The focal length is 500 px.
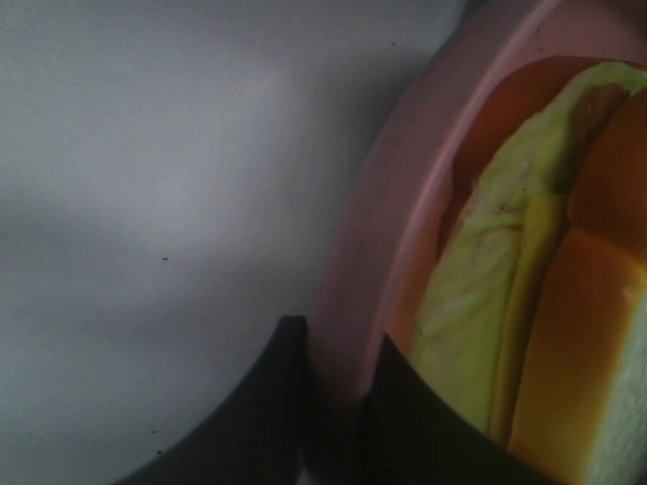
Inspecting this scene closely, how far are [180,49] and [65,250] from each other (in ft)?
0.238

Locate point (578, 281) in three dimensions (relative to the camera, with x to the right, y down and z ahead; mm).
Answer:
(55, 13, 109)

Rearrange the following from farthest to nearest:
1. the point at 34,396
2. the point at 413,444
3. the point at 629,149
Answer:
the point at 34,396 > the point at 629,149 > the point at 413,444

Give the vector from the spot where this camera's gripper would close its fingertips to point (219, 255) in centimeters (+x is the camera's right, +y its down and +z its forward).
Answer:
(-3.8, -1.9, 6.5)

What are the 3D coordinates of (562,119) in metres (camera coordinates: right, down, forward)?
(0.054, -0.023, 0.114)

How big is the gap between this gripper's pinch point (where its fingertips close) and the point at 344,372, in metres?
0.036

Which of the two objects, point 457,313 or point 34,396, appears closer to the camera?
point 457,313

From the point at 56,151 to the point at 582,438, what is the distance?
0.516 feet

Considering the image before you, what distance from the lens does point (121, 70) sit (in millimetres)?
154

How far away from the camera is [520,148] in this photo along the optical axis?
4.47 inches

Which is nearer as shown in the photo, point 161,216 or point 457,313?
point 457,313

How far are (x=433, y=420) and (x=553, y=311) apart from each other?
5.2 cm

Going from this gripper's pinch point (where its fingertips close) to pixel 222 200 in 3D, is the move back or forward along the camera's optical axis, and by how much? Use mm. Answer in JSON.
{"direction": "forward", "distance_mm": 61}

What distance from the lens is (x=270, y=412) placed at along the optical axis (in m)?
0.077

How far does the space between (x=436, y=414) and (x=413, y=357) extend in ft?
0.152

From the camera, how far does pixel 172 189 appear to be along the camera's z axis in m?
0.171

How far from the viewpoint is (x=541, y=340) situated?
11.4 cm

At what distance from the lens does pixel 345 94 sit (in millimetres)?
198

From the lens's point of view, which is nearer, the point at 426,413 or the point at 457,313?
the point at 426,413

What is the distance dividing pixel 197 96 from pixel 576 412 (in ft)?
0.460

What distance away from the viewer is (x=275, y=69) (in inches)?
7.11

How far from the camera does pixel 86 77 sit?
15.0 cm

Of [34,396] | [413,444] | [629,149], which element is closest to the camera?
[413,444]

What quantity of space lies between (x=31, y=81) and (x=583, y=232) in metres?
0.148

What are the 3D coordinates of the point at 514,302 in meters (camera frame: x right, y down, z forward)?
(0.044, 0.018, 0.117)

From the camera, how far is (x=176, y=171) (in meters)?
0.170

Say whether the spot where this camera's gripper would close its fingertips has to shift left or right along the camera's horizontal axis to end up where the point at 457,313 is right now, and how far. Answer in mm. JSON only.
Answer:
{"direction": "right", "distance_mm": 31}
